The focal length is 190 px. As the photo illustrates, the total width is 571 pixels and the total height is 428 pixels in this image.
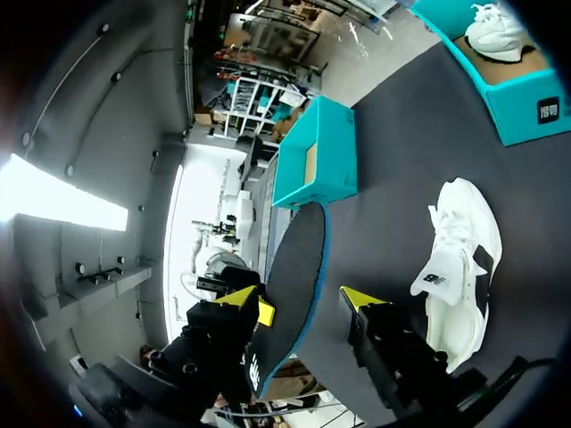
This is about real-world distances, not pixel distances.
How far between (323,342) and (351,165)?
570mm

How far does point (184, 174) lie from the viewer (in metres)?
4.24

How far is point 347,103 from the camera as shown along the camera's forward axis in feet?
6.30

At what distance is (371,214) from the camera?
44.0 cm

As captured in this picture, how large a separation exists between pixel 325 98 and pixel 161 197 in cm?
497.6

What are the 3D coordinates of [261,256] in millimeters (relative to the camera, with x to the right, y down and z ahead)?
(-294, 289, 1429)

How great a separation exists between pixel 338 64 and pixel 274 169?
231.9 centimetres

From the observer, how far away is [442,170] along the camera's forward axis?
268 millimetres

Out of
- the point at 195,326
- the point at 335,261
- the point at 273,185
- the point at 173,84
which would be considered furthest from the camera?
the point at 173,84

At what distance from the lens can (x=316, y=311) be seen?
604mm

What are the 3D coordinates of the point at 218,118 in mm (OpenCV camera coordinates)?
(-2064, -2571, 3942)

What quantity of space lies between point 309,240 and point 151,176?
217.76 inches

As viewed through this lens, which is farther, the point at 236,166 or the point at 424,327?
the point at 236,166

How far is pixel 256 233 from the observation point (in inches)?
67.12

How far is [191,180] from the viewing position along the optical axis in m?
4.29

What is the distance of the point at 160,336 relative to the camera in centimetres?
332.7

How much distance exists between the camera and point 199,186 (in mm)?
4357

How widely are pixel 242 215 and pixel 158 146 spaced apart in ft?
13.82

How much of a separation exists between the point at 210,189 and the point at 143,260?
2688 mm

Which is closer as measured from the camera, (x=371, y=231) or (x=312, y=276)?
(x=312, y=276)

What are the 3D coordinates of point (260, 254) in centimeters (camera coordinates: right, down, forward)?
(-30.7, 28.1, 145.8)

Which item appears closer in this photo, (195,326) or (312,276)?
(195,326)

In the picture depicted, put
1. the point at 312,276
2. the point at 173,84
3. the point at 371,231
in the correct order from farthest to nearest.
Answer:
1. the point at 173,84
2. the point at 371,231
3. the point at 312,276
